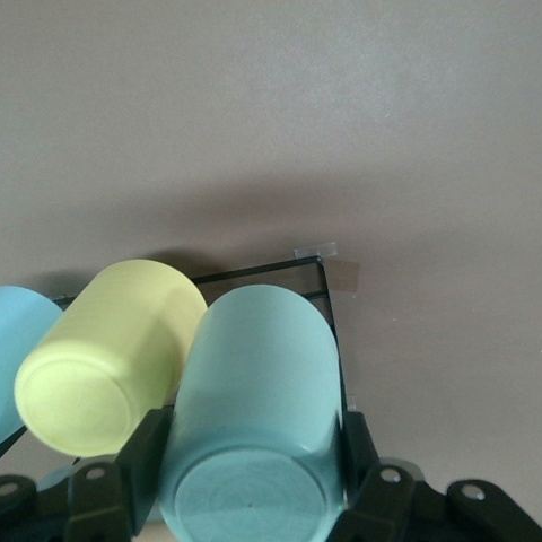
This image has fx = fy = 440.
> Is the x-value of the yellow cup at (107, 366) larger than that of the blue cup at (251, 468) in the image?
No
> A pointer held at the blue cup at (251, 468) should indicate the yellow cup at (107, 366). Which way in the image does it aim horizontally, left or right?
Left
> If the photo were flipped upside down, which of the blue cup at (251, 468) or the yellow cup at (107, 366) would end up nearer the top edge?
The blue cup
